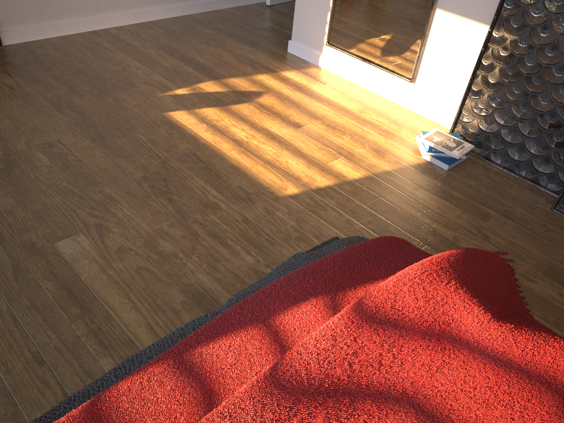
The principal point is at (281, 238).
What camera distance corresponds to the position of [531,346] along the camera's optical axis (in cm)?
88

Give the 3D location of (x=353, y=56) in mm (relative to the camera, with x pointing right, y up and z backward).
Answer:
(445, 1134, -3042)

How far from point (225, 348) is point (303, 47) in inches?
114

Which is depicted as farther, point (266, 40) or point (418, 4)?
point (266, 40)

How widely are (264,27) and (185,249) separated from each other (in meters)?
2.62

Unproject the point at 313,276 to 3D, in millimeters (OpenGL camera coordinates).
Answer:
(66, -81, -1038)

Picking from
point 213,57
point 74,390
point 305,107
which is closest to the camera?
point 74,390

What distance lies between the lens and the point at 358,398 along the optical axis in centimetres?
74

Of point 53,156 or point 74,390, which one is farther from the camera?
point 53,156

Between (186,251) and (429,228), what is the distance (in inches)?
39.8

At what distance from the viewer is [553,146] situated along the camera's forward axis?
228 centimetres

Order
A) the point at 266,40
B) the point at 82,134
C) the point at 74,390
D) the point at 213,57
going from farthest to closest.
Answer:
the point at 266,40 > the point at 213,57 > the point at 82,134 > the point at 74,390

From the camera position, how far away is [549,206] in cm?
227

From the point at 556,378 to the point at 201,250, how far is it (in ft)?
4.15

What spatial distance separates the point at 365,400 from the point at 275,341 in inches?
8.4

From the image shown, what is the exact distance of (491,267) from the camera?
1183mm

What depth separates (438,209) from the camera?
7.13ft

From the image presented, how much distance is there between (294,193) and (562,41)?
133cm

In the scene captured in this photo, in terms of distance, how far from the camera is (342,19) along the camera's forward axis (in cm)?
301

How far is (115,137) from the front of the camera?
2.37 metres

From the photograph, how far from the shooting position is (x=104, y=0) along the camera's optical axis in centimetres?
337

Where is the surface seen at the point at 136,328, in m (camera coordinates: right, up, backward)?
(-0.46, -0.28, -1.53)

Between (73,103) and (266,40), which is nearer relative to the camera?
(73,103)
